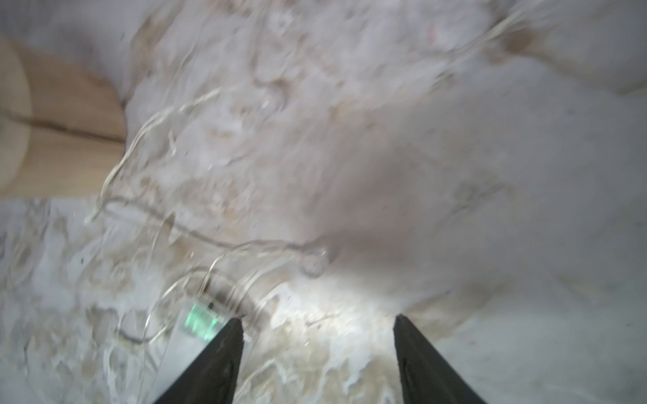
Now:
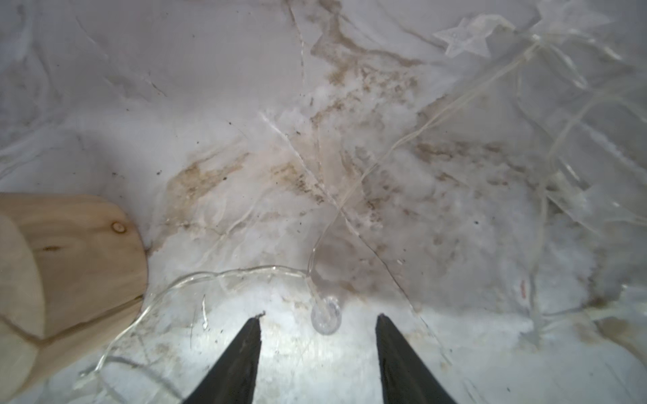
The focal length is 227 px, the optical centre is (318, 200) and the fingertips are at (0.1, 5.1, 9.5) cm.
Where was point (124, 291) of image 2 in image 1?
[104, 124]
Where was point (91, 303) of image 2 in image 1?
[74, 115]
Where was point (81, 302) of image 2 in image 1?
[63, 108]
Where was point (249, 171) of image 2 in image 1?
[189, 9]
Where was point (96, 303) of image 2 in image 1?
[78, 117]
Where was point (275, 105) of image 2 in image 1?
out of view
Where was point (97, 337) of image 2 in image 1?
[87, 162]
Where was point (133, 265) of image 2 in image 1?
[110, 107]
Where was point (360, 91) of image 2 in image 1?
out of view
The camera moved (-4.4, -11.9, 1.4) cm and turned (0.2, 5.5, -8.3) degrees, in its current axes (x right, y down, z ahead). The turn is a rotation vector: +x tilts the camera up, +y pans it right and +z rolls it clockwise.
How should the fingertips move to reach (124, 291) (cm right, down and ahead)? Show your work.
Match in image 1: (104, 124)
Lens distortion: small
Corrected for the turn = (104, 124) rotated by (-0.2, -5.5, 8.3) degrees = (74, 82)
Parallax in y = 82 − 291 = -209 px
Pixels from centre = 82 − 200 = -118 px
Depth = (focal length × move down − pixels from centre × move ahead) / parallax = (227 × (-11.9) − (-118) × 1.4) / (-209) = (-2701.3 − (-165.2)) / (-209) = -2536.1 / (-209) = 12.1 cm
Right of the camera ≈ -10.4 cm
Down from the camera ≈ 4.6 cm
From the fingertips = (right, down, depth) − fingertips = (-10.4, 4.6, 12.1) − (0.1, 5.1, 9.5) = (-10.5, -0.5, 2.6) cm
Is that point where the fingertips would close? no
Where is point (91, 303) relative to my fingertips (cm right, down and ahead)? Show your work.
Match in image 1: (74, 115)
Lens distortion: small
Corrected for the turn = (74, 115) rotated by (-0.2, -5.5, 8.3) degrees = (39, 66)
Parallax in y = 66 − 303 = -237 px
Pixels from centre = 66 − 200 = -134 px
Depth = (focal length × move down − pixels from centre × move ahead) / parallax = (227 × (-11.9) − (-134) × 1.4) / (-237) = (-2701.3 − (-187.6)) / (-237) = -2513.7 / (-237) = 10.6 cm
Right of the camera ≈ -10.6 cm
Down from the camera ≈ 4.5 cm
From the fingertips = (right, down, depth) − fingertips = (-10.6, 4.5, 10.6) − (0.1, 5.1, 9.5) = (-10.7, -0.6, 1.1) cm
Is that point where the fingertips would close? no
